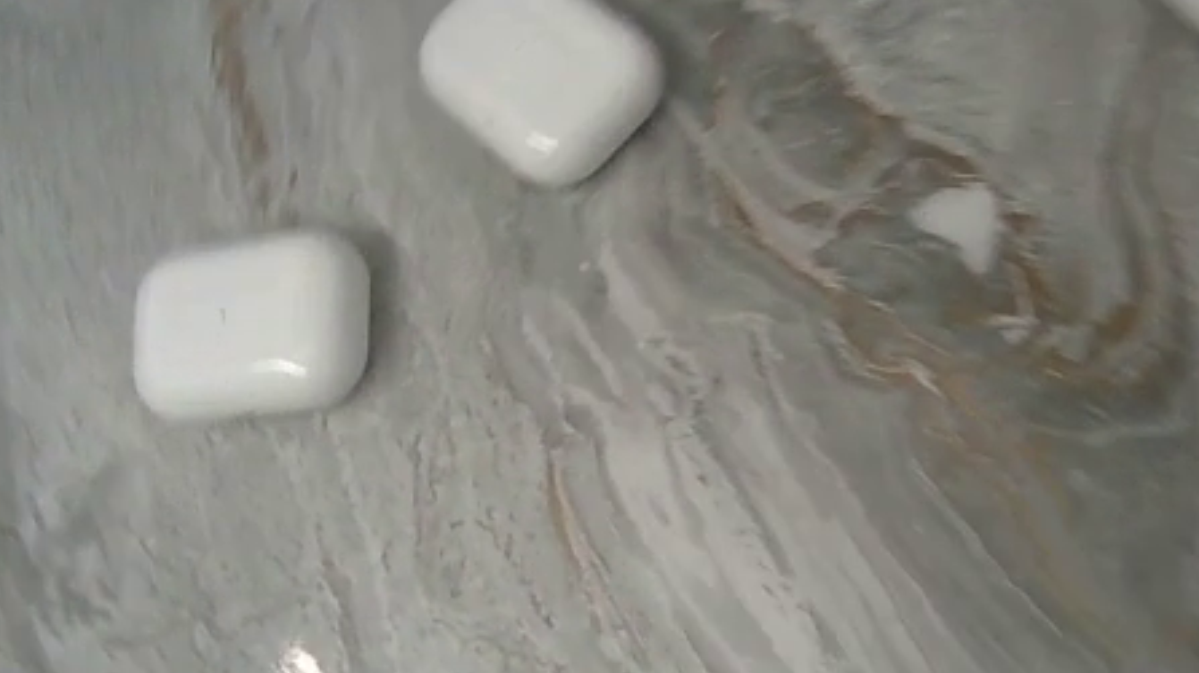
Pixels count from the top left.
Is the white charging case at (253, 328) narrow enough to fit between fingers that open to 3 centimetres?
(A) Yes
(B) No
B
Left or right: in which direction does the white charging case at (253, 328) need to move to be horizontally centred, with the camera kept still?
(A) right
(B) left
A
